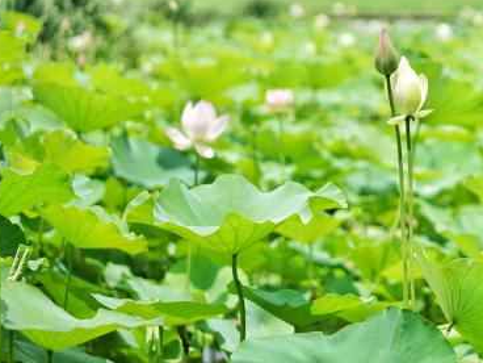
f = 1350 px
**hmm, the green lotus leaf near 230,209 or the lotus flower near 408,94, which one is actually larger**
green lotus leaf

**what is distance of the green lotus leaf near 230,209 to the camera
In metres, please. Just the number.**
2.44

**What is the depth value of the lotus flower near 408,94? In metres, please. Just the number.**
2.41

